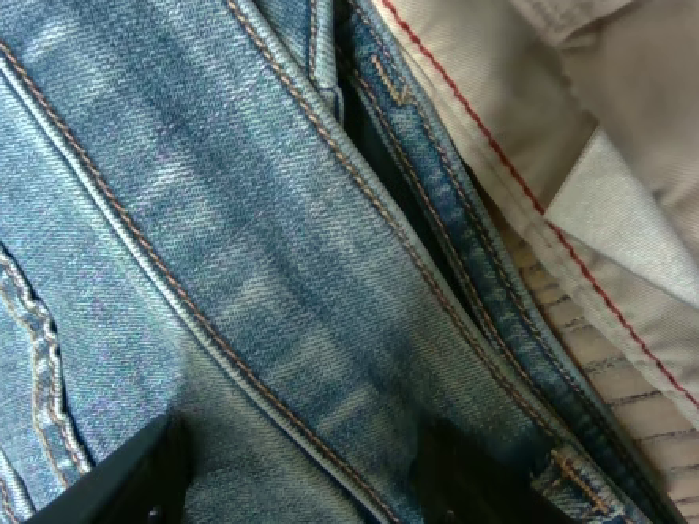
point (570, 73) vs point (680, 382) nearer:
point (570, 73)
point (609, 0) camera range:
0.056 metres
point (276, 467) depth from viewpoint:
0.094 metres
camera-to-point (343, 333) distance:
0.089 metres
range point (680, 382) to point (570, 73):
0.063 metres
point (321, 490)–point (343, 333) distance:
0.031 metres
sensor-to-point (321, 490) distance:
0.095 metres
